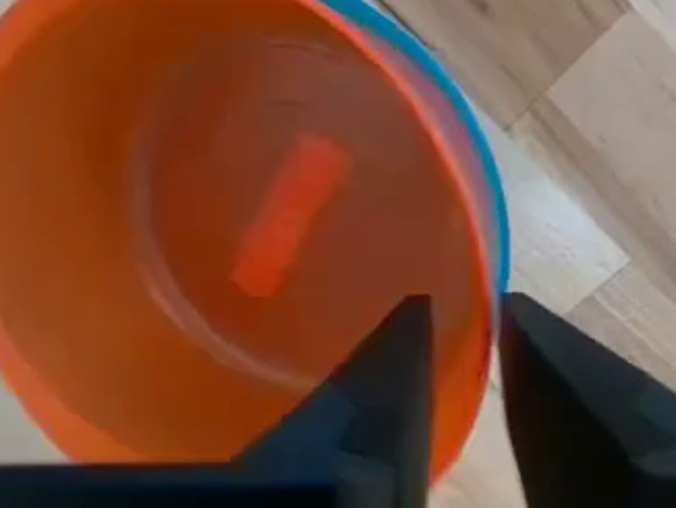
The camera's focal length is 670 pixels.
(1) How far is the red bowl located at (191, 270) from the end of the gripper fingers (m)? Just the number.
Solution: 0.065
